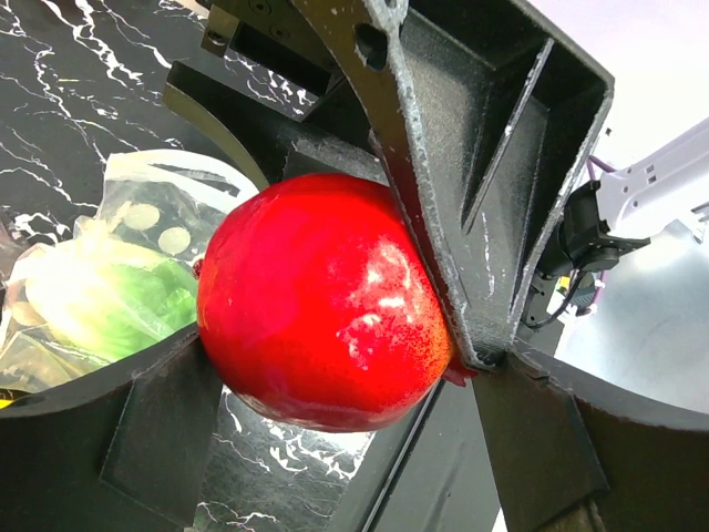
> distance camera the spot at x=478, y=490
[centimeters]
Roughly 45.9 centimeters from the viewpoint.
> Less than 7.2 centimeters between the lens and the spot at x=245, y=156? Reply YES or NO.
NO.
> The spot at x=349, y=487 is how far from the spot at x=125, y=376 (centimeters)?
roughly 38.6 centimeters
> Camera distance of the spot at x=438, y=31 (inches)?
4.0 inches.
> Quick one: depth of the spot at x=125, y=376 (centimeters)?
Maybe 8.7 centimeters.
